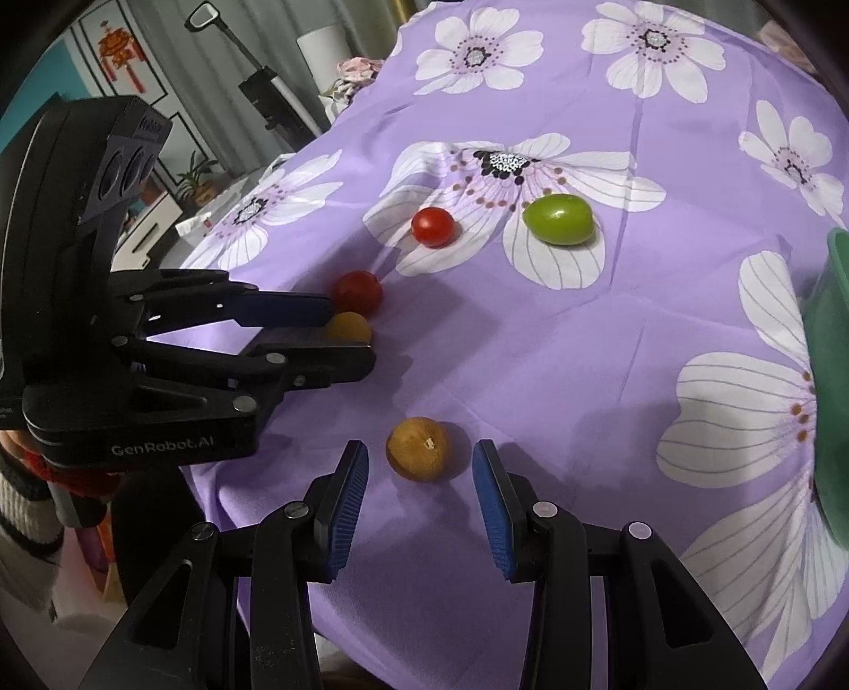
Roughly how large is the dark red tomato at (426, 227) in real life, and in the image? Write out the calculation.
Actual size ≈ 2.9 cm
Edges: (411, 227), (455, 227)
Size in the image = 455 - 411 = 44 px
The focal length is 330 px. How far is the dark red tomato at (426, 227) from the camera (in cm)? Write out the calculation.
Depth = focal length × actual size / size in the image = 330 × 2.9 / 44 = 21.8 cm
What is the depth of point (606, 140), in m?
0.247
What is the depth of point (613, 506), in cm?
10.8
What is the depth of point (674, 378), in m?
0.127
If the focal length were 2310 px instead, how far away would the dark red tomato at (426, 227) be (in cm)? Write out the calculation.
Depth = focal length × actual size / size in the image = 2310 × 2.9 / 44 = 152.2 cm
